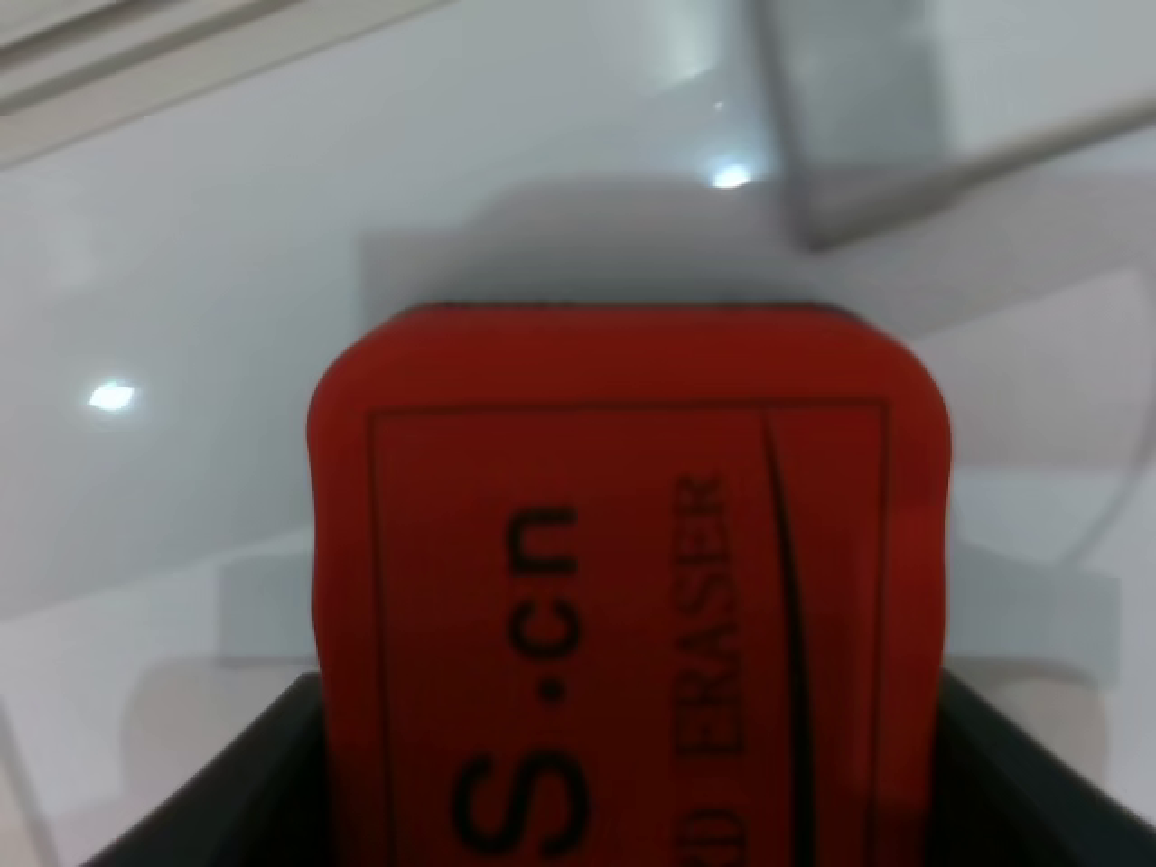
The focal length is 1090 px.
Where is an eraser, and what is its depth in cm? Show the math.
Location: (622, 544)
Edge pixels: (315, 587), (945, 587)
Size in the image = 945 - 315 = 630 px
Physical size ≈ 5.0 cm
Distance = focal length · physical size / size in the image = 1090 · 5.0 / 630 = 8.7 cm
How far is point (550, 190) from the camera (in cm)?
10.7
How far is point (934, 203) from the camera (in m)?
0.107
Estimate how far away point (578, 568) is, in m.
0.087
